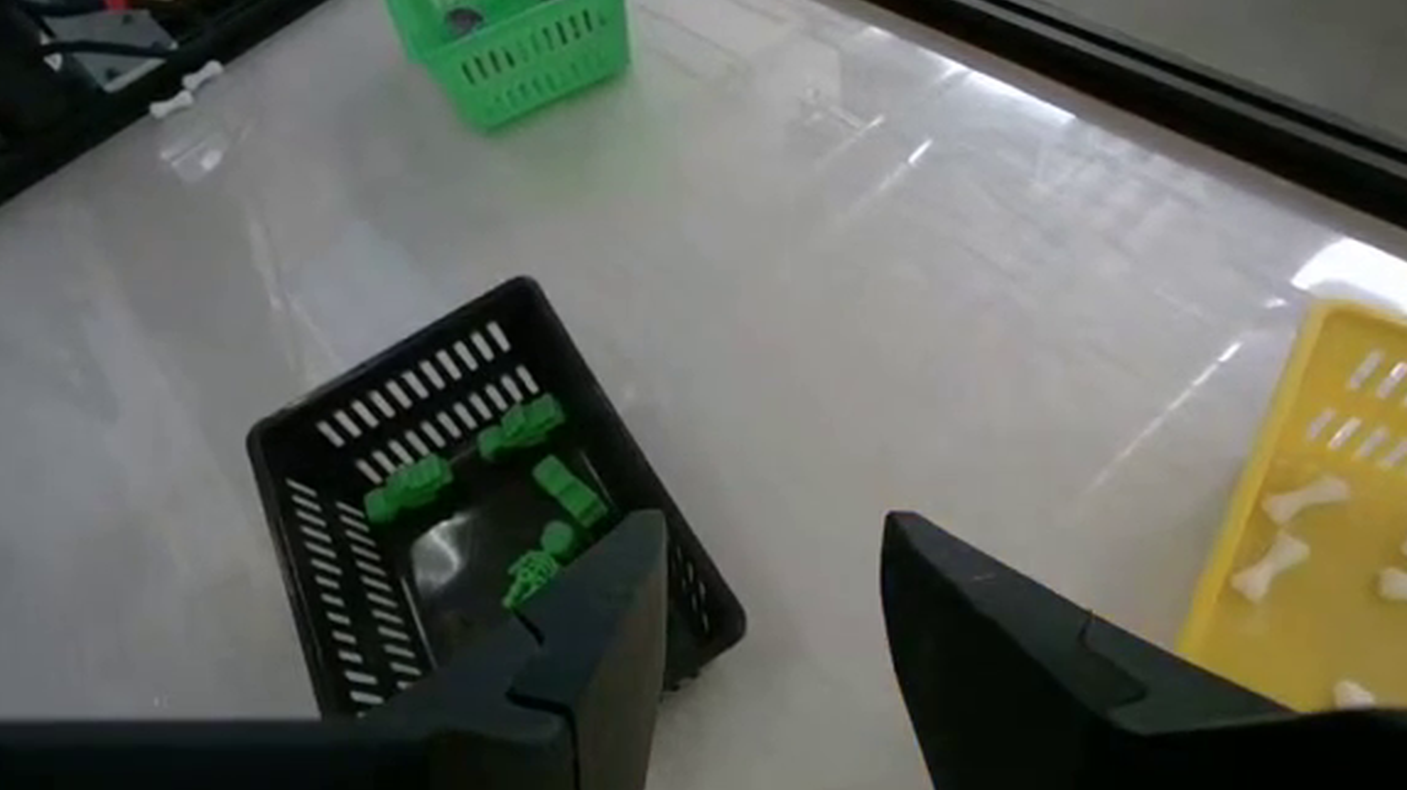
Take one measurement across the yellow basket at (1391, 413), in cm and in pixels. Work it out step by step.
Actual span: about 10.4 cm
Opposite edges: (1343, 305), (1343, 678)
Span in the image = 678 - 305 = 373 px
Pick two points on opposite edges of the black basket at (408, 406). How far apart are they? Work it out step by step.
Actual span: about 11.0 cm
Opposite edges: (305, 647), (642, 455)
Span in the image = sqrt((642 - 305)^2 + (647 - 455)^2) = 388 px
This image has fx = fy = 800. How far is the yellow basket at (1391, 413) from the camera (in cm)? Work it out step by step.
Distance = focal length * actual span / span in the image = 800 * 10.4 / 373 = 22.3 cm
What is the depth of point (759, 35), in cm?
42.1
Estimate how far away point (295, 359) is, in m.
0.36
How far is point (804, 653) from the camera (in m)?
0.25
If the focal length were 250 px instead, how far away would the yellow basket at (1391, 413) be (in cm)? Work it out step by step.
Distance = focal length * actual span / span in the image = 250 * 10.4 / 373 = 7.0 cm
